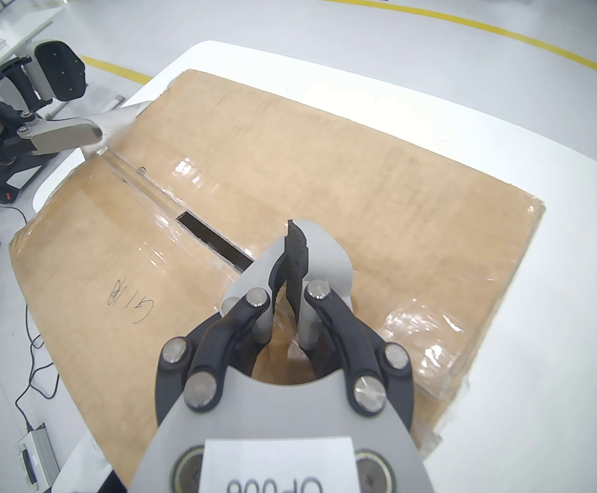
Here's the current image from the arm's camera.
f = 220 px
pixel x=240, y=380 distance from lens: 6.0 centimetres
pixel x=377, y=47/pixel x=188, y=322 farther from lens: Pixel x=377, y=47
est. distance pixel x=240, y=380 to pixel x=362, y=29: 207.5 centimetres
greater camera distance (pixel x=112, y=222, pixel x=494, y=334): Pixel x=494, y=334
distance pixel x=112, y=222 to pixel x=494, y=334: 36.7 centimetres
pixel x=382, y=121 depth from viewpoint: 35.2 centimetres
